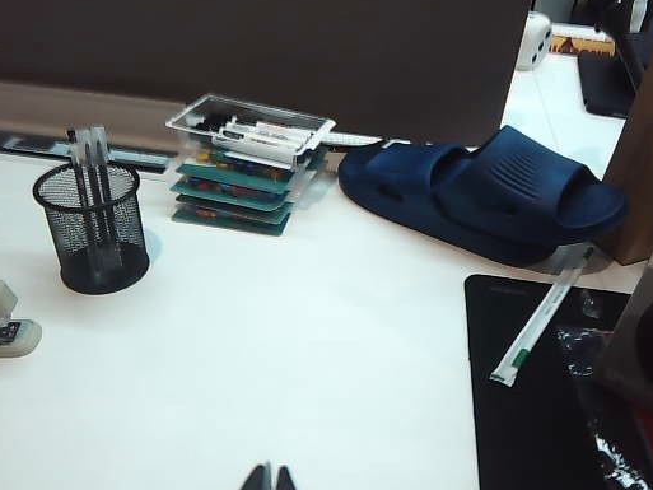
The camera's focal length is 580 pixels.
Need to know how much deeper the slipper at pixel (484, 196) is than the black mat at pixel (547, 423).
approx. 148 mm

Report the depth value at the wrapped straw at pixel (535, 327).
approx. 529 mm

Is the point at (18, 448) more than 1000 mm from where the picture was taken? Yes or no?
no

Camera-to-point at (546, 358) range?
approx. 504 mm

